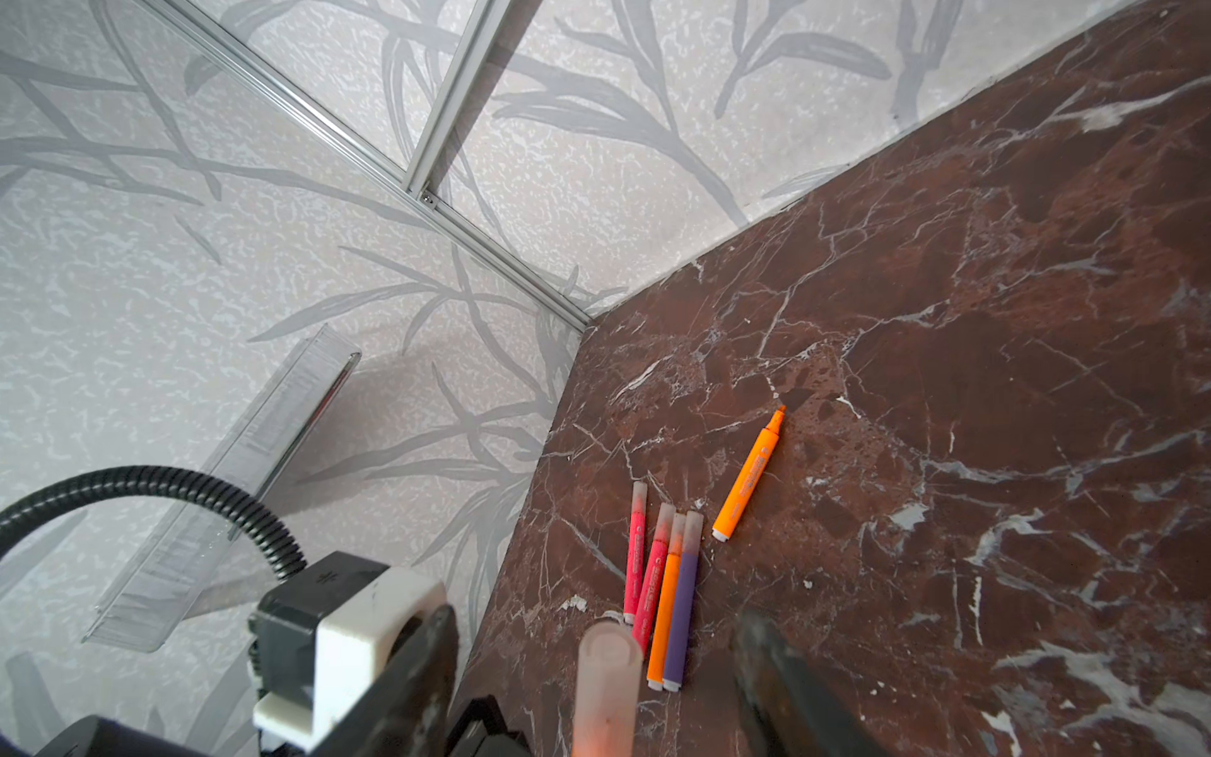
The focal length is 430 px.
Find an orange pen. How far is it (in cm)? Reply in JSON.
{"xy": [767, 440], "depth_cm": 36.9}
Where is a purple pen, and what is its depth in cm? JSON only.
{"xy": [678, 632], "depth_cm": 34.7}
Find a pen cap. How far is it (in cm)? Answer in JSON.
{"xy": [666, 508], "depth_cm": 42.5}
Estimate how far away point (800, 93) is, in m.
0.465
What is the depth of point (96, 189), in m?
0.528
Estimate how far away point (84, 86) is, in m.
0.541
